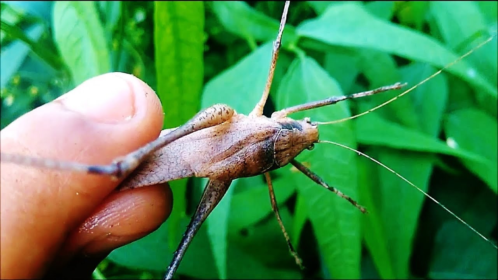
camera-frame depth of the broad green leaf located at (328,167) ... 28 cm
